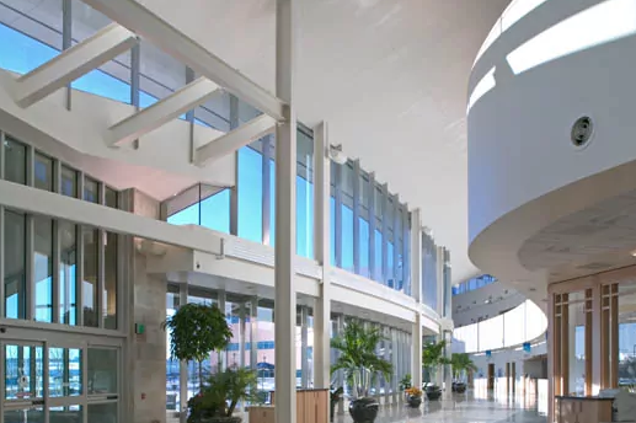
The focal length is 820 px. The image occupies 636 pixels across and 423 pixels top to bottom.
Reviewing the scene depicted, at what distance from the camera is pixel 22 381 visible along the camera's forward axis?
1251 centimetres

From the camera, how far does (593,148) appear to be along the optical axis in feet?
23.2

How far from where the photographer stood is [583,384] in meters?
15.5

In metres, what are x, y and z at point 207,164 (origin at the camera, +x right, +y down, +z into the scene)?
(-2.15, -0.92, 16.05)

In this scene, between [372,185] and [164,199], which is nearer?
[164,199]

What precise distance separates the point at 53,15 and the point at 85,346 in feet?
18.2

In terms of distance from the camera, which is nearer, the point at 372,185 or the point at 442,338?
the point at 372,185

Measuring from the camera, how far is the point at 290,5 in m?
15.8

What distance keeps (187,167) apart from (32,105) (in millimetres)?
4239

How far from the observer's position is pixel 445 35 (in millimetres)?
17417

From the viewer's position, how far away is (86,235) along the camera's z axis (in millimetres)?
14456

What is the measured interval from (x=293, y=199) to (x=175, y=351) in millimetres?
3843

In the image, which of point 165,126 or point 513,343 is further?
point 513,343

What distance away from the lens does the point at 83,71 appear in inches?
450

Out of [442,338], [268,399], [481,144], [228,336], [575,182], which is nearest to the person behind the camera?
[575,182]

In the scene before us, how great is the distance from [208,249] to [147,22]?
5.31 metres

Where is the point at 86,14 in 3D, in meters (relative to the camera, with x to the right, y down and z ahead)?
(-4.07, -3.47, 14.66)

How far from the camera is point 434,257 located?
129 feet

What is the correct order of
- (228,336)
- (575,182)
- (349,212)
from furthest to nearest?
1. (349,212)
2. (228,336)
3. (575,182)

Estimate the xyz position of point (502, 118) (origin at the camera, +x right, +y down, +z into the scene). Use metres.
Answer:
(2.09, -1.05, 9.23)

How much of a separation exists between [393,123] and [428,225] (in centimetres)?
1300

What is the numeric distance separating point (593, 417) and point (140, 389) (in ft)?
26.7

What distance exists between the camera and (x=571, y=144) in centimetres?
746
